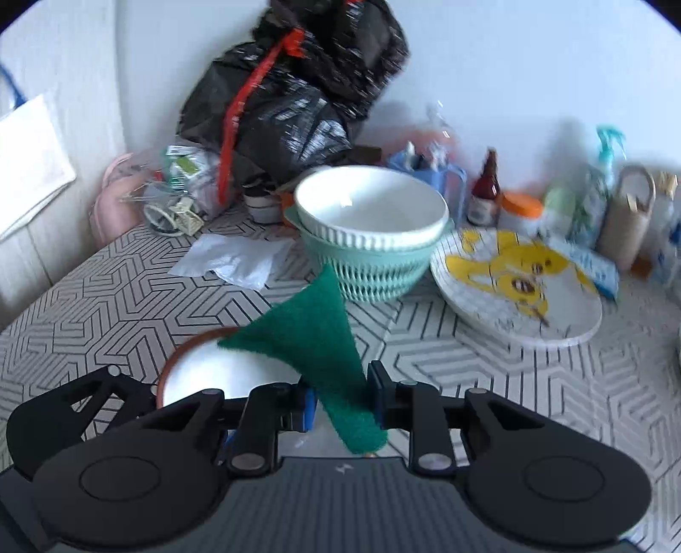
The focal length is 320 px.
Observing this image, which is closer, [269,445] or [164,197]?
[269,445]

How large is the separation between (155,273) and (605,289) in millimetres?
587

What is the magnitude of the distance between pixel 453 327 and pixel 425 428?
0.232 meters

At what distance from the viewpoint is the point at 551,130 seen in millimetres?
349

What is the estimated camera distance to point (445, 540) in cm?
3.6

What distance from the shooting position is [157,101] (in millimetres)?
586

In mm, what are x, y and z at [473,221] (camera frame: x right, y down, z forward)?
(199, -110, 446)

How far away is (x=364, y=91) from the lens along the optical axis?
1.162ft

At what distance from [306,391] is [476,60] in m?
0.483

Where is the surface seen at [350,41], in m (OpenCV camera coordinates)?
(0.011, -0.342, 0.330)

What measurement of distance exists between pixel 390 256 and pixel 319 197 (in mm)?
108

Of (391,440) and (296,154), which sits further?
(296,154)

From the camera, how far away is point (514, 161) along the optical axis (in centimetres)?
40.2

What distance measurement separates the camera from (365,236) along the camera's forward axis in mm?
232

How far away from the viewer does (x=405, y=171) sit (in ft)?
1.150

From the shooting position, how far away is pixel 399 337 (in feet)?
0.906

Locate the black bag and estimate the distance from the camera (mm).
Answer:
(289, 98), 347 mm
